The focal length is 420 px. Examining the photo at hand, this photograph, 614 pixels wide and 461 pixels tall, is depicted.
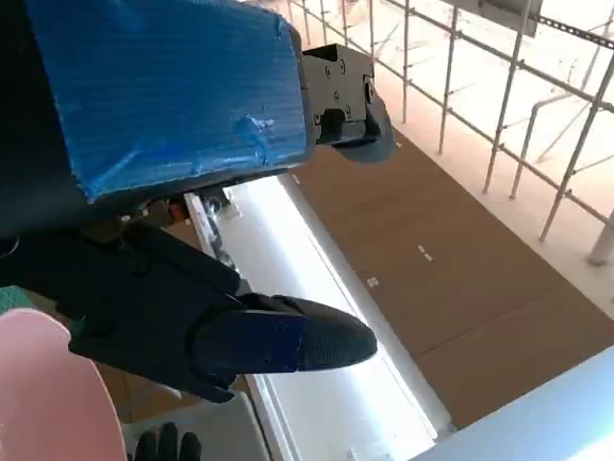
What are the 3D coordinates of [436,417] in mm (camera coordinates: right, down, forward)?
(543, 784, 1711)

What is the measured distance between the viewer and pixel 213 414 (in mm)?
1618

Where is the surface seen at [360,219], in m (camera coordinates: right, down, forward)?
(0.316, -0.062, 2.473)

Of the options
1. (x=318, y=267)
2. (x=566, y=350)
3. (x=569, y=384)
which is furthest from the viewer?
(x=318, y=267)

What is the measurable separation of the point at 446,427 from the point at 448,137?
2.041 metres

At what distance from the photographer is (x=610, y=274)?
6.863 feet

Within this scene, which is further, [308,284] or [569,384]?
[308,284]

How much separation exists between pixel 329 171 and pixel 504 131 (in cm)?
120.9

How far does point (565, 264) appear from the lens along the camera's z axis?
2.193 m

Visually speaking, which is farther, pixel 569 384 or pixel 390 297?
pixel 390 297

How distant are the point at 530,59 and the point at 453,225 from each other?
1.301 meters

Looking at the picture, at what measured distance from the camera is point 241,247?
2745 millimetres

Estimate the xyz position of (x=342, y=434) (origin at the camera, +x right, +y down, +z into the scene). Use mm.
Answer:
(158, 915, 1839)

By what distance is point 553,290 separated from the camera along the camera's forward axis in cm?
194.2

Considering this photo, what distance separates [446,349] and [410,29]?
273.7 centimetres

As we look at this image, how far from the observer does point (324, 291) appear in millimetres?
2333

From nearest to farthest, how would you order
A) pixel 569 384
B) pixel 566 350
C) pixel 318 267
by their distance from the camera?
1. pixel 569 384
2. pixel 566 350
3. pixel 318 267

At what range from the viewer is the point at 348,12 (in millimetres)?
3998

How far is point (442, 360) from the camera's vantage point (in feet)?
6.015

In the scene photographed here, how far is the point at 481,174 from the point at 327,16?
2.454 meters

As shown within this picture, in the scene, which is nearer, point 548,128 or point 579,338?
point 579,338

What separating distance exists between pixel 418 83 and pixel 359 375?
244.2cm

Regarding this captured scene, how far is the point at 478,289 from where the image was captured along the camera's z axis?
2.009 metres
